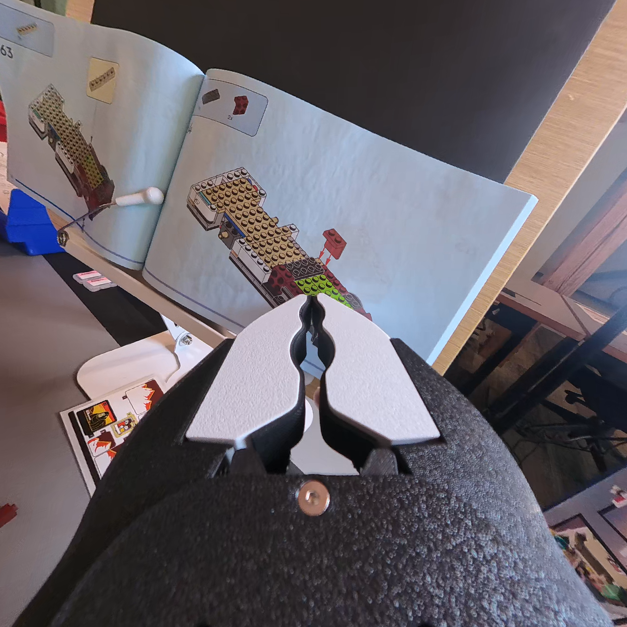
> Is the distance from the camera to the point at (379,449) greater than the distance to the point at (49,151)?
No.
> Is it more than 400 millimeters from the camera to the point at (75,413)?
No.
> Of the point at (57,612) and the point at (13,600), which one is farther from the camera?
point at (13,600)
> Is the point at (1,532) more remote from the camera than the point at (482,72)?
Yes.
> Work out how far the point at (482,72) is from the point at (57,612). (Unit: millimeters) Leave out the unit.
204
